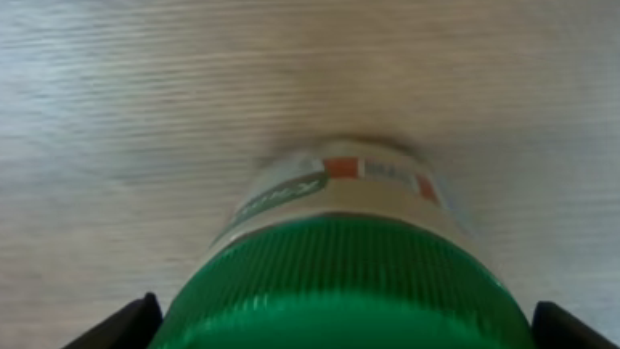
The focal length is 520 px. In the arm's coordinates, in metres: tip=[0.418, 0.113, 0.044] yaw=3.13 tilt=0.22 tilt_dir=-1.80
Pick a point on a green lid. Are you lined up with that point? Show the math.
Green lid: at (344, 322)
Where the gripper would land: (344, 326)
Offset right in the picture ≈ -0.001 m
Offset up in the picture ≈ 0.016 m
Picture right, in the arm's axes = (cos(yaw), sin(yaw)) = (cos(3.13), sin(3.13)) = (-1.000, 0.012)
Picture up, in the arm's axes = (-sin(yaw), cos(yaw)) = (-0.012, -1.000)
Move = offset right × picture right + offset up × picture up = -0.001 × (-1.000, 0.012) + 0.016 × (-0.012, -1.000) = (0.001, -0.016) m
New position = tip + move = (0.418, 0.113) + (0.001, -0.016) = (0.419, 0.097) m
Length of the move = √(0.001² + (-0.016)²) = 0.016 m
Lined up (within 0.02 m)? 0.016 < 0.02, so yes
